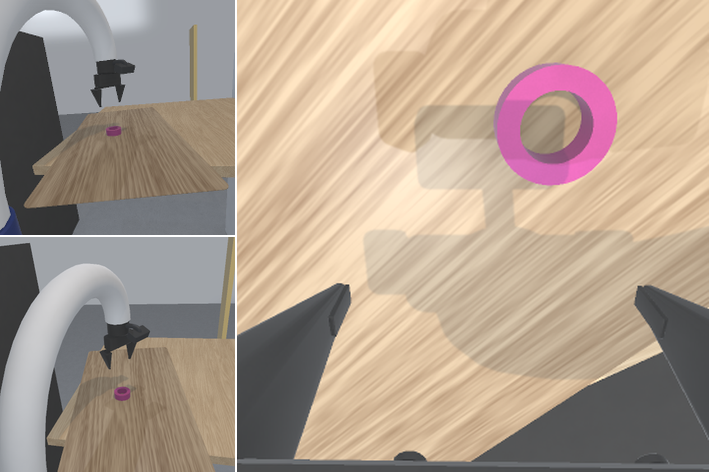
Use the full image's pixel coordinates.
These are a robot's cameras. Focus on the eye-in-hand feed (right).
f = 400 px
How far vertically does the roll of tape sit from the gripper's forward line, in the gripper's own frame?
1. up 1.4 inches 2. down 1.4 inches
1. up 1.4 inches
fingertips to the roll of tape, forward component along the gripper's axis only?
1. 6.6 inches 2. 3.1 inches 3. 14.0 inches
2. 3.1 inches
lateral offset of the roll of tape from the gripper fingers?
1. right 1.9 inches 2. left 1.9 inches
1. right 1.9 inches
